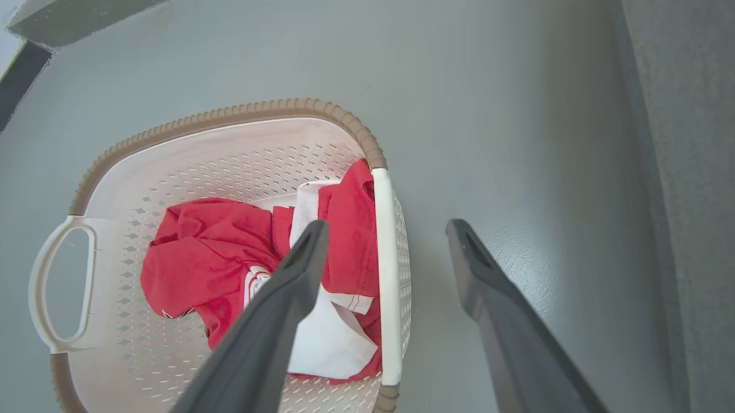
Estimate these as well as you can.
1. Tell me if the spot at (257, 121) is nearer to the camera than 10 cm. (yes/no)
no
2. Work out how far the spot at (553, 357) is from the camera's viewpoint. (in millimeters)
Somewhere near 61 mm.
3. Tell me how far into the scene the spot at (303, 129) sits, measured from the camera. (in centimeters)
Roughly 23.5 cm from the viewpoint.
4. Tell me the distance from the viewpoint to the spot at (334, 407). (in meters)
It's roughly 0.220 m from the lens.
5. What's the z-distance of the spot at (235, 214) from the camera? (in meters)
Approximately 0.283 m.
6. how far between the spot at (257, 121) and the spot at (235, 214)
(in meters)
Roughly 0.096 m in a straight line.
